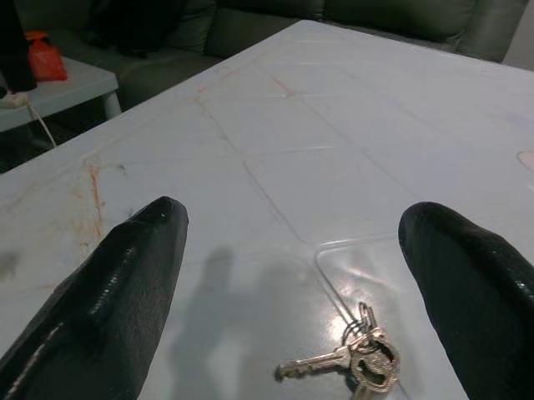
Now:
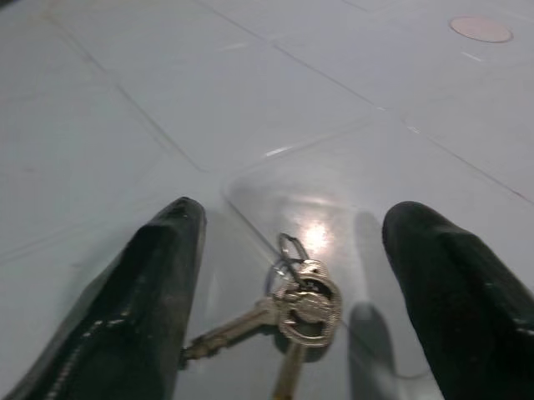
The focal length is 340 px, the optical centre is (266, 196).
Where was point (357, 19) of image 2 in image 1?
[433, 138]
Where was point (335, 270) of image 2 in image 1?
[396, 339]
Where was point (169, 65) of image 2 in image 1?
[280, 152]
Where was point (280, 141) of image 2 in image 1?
[361, 230]
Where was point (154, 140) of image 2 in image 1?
[266, 209]
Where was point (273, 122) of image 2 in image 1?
[356, 214]
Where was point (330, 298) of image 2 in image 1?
[391, 359]
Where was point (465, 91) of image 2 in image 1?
[524, 218]
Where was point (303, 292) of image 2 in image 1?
[371, 349]
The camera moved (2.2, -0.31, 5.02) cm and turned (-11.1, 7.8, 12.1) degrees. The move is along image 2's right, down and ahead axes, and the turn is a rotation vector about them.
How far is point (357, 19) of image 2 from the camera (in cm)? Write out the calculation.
Same point in image 1: (433, 138)
Lens distortion: small
Corrected for the turn = (433, 138) rotated by (11.1, -7.8, -12.1) degrees = (365, 43)
Disparity in y = 43 - 19 = 24 px
Pixels from centre = 43 - 196 = -153 px
Depth = (focal length * move down - pixels from centre * move ahead) / disparity = (340 * (-0.31) - (-153) * 5.02) / 24 = (-105.4 - (-768.06)) / 24 = 662.66 / 24 = 27.6 cm
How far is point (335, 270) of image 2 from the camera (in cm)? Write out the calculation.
Same point in image 1: (396, 339)
Lens distortion: small
Corrected for the turn = (396, 339) rotated by (11.1, -7.8, -12.1) degrees = (358, 240)
Disparity in y = 240 - 270 = -30 px
Pixels from centre = 240 - 196 = 44 px
Depth = (focal length * move down - pixels from centre * move ahead) / disparity = (340 * (-0.31) - 44 * 5.02) / (-30) = (-105.4 - 220.88) / (-30) = -326.28 / (-30) = 10.9 cm
